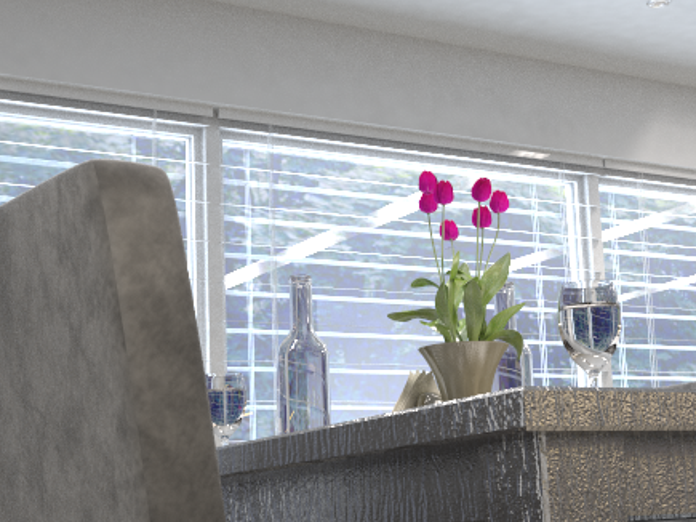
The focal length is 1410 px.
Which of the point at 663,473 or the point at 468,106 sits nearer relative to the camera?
the point at 663,473

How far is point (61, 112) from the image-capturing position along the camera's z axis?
4.92 meters

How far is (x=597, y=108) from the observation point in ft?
19.5

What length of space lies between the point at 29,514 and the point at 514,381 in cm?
77

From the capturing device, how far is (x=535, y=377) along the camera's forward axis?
5.73 metres

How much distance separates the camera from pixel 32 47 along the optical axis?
4.78 meters

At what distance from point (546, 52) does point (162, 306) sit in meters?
5.22

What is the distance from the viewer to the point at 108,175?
27.0 inches

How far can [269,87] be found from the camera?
5188 mm

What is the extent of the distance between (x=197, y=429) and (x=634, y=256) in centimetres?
559

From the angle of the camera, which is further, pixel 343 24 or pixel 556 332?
pixel 556 332

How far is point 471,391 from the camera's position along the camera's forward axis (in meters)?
1.31

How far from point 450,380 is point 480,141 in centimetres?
440

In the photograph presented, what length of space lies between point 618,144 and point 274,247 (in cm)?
165

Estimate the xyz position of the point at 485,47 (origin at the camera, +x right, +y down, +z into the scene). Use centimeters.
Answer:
(56, -86, 568)

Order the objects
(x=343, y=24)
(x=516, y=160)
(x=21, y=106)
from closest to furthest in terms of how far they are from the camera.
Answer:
(x=21, y=106)
(x=343, y=24)
(x=516, y=160)

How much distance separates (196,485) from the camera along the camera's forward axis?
67 centimetres

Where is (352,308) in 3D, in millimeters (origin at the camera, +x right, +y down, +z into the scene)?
(21, 179, 5376)

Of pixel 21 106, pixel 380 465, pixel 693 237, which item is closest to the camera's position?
pixel 380 465

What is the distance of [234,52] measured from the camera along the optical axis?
5.15 m

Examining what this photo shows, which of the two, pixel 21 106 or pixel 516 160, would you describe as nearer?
pixel 21 106

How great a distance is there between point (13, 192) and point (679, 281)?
2.95 m

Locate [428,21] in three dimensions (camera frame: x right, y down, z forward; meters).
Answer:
(0.31, -0.91, 5.38)
